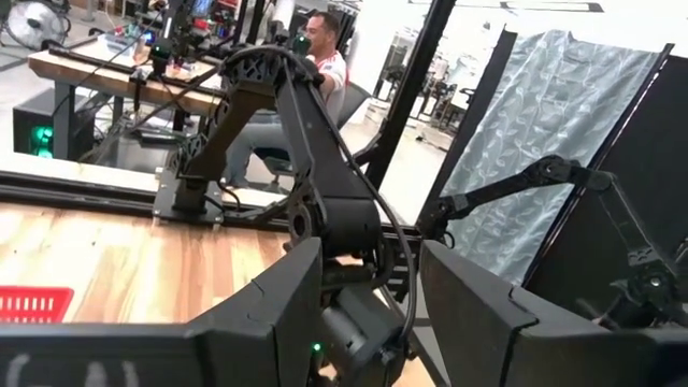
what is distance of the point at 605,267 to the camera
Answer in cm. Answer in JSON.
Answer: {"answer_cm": 183.3}
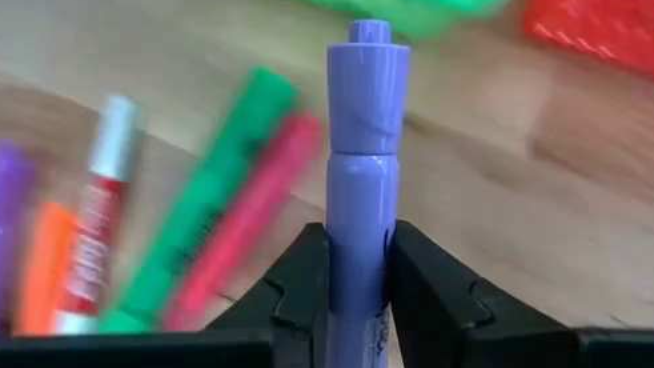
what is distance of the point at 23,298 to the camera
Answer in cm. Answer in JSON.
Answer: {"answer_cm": 15.8}
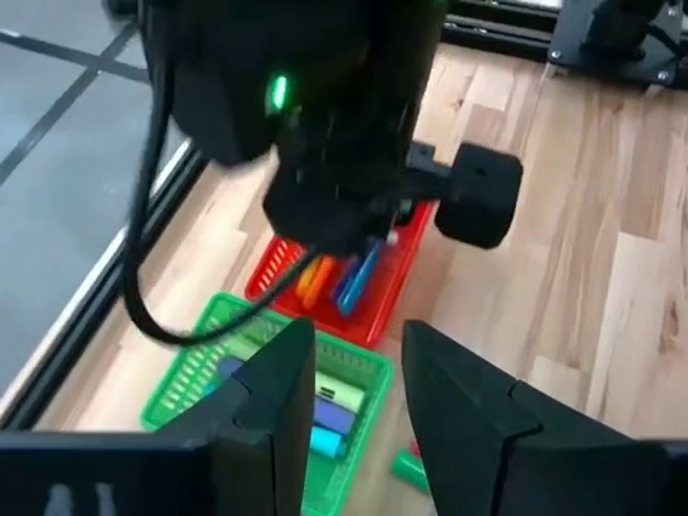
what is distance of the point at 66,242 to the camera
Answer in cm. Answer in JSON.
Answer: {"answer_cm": 145.7}
